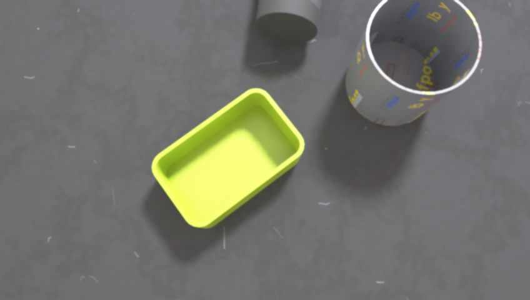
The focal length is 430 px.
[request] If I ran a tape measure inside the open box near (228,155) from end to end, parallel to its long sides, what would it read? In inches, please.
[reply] 3.8
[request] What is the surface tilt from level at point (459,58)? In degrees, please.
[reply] 90
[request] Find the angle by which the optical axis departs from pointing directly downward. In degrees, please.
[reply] 12
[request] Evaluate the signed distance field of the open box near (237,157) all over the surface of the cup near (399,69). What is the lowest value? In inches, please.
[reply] 2.2
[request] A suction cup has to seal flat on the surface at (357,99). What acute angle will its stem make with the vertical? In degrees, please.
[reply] 89
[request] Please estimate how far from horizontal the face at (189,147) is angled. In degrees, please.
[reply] 89
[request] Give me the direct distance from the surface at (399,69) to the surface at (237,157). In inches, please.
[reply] 5.9
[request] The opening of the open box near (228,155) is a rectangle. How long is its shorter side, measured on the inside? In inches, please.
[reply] 2.2
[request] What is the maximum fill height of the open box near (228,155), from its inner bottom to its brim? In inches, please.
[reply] 1.3
